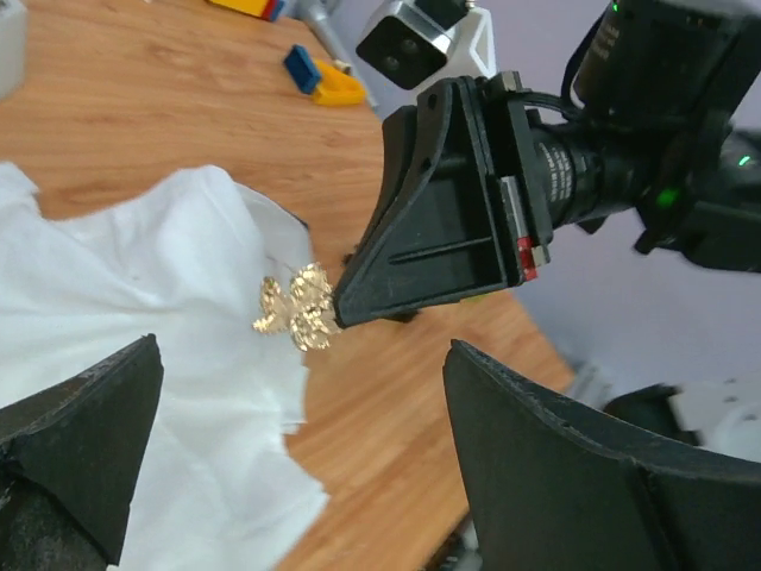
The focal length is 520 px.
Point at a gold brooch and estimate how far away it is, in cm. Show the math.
Position in the image: (300, 314)
Edges: (263, 317), (332, 303)
Apparent size = √((332 − 263)² + (317 − 303)²) = 70 px
Physical size ≈ 3.1 cm
Distance = focal length × physical size ÷ apparent size = 520 × 3.1 ÷ 70 = 23.0 cm
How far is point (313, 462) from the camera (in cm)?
37.1
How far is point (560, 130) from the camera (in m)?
0.26
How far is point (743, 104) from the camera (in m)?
0.58
